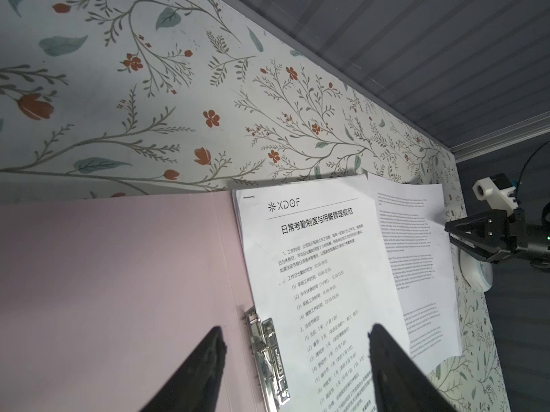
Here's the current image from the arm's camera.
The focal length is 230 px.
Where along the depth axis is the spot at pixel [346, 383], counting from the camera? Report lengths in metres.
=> 0.248 m.
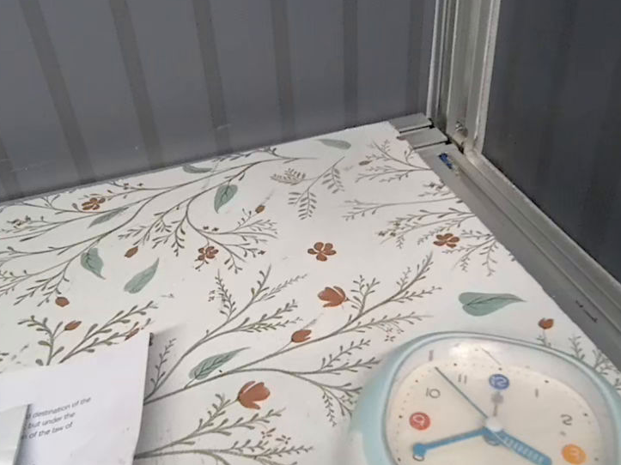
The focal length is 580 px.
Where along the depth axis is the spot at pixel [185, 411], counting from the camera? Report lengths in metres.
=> 0.260 m.
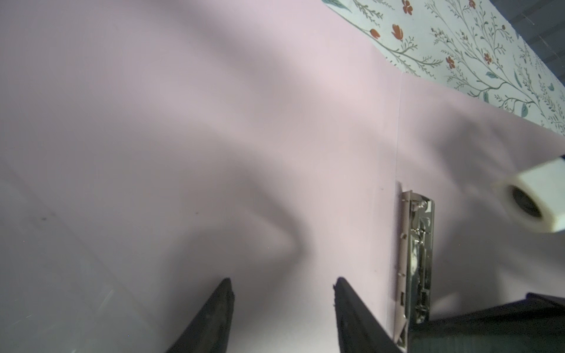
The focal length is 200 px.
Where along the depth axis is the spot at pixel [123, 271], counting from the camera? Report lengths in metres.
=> 0.085 m.
